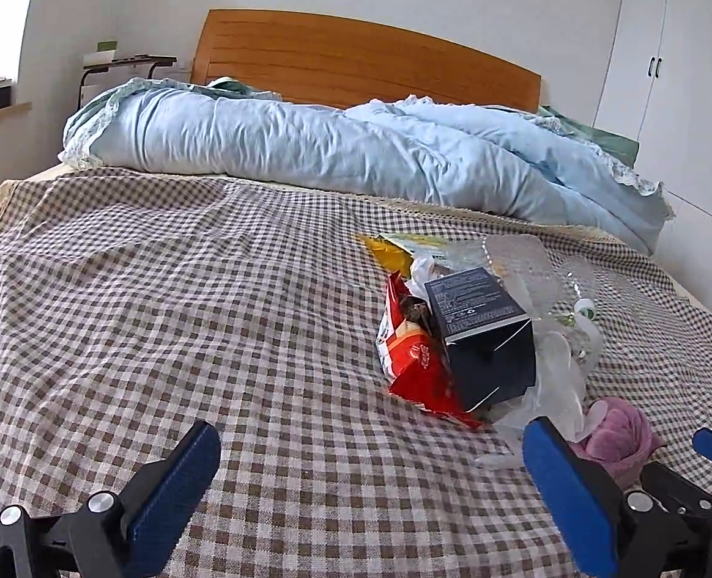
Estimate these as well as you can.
the spot at pixel [617, 464] observed depth:
19 cm.
the spot at pixel [511, 12] range from camera:
150 cm.
the spot at pixel [221, 21] depth value:
143 cm.
the spot at pixel [277, 154] distance to camera:
67 cm.
viewer distance to the spot at pixel [435, 154]:
69 cm.
less depth (the spot at pixel [278, 0] vs the spot at pixel [629, 156]):
The spot at pixel [629, 156].
